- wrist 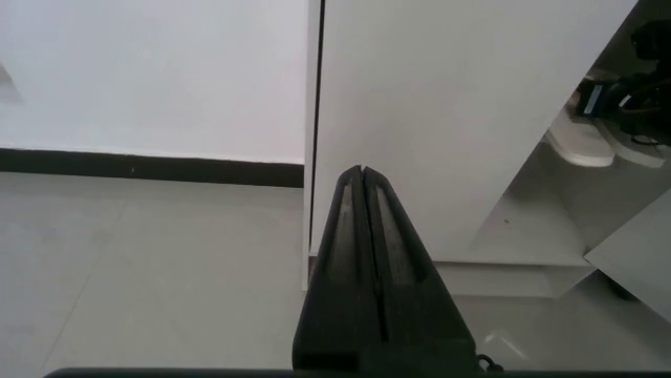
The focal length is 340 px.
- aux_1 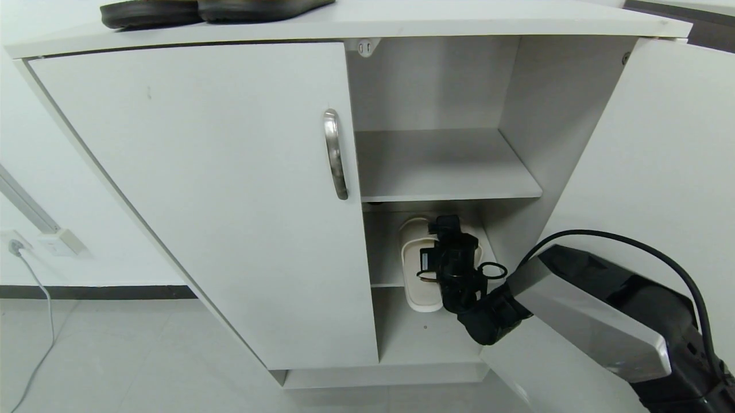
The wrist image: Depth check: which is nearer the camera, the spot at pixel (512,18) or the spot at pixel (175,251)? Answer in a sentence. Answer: Comparing the spot at pixel (512,18) with the spot at pixel (175,251), the nearer to the camera is the spot at pixel (512,18).
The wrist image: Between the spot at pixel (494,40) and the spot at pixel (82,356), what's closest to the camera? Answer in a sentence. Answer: Looking at the spot at pixel (494,40) and the spot at pixel (82,356), the camera sits closer to the spot at pixel (494,40).
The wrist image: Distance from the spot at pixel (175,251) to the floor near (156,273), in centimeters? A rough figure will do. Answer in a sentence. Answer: From the floor near (156,273) to the spot at pixel (175,251) it is 5 cm.
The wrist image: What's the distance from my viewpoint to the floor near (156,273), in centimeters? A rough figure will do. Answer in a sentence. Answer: Seen from the camera, the floor near (156,273) lies at a depth of 58 cm.
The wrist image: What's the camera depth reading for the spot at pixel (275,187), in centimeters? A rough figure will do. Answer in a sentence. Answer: The spot at pixel (275,187) lies at roughly 70 cm from the camera.
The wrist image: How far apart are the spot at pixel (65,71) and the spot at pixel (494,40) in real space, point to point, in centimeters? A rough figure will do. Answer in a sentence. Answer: Going straight from the spot at pixel (65,71) to the spot at pixel (494,40) covers 63 cm.
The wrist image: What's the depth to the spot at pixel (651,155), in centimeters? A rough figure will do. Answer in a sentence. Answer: Along the camera's viewing axis, the spot at pixel (651,155) is 34 cm out.
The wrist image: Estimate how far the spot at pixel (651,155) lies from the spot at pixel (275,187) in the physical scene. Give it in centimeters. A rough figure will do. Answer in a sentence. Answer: Measured point to point, the spot at pixel (275,187) and the spot at pixel (651,155) are 57 cm apart.
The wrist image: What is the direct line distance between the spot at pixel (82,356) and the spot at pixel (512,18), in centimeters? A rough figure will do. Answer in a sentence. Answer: The spot at pixel (82,356) and the spot at pixel (512,18) are 67 cm apart.
